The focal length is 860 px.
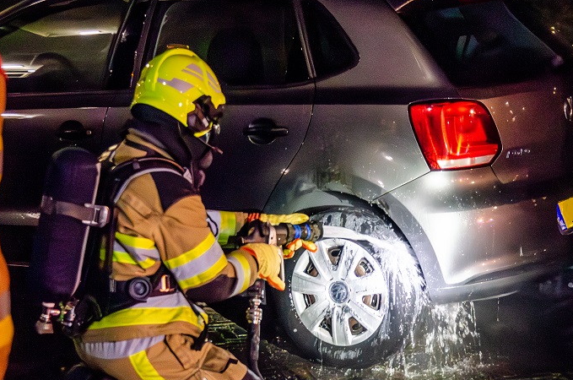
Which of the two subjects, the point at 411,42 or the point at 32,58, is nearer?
the point at 411,42

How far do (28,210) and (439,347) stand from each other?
239cm

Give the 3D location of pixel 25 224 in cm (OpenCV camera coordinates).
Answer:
(-142, 19, 466)

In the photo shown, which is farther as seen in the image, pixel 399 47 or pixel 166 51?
pixel 399 47

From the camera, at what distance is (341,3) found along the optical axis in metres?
4.28

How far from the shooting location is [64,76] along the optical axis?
187 inches

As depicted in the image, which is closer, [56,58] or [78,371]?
[78,371]

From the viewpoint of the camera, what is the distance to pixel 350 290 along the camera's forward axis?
4.26m

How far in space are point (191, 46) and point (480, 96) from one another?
62.9 inches

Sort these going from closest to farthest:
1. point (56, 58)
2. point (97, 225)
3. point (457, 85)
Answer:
point (97, 225), point (457, 85), point (56, 58)

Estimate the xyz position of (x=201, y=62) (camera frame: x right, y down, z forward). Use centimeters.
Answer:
(-35, -52, 348)

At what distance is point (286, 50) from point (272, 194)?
2.47ft

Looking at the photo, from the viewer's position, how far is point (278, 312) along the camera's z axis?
14.4 ft

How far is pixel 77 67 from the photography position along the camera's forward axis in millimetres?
4857

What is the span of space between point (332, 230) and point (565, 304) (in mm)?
2035

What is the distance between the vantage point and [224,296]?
338cm

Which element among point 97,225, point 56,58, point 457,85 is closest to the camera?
point 97,225

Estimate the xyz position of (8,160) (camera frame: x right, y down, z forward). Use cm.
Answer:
(-151, -16, 464)

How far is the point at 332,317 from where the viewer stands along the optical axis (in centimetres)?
430

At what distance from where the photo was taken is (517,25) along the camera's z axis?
14.3ft

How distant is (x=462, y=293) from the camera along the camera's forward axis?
404 centimetres

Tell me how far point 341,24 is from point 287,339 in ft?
5.36

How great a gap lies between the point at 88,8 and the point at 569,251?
2.91 meters
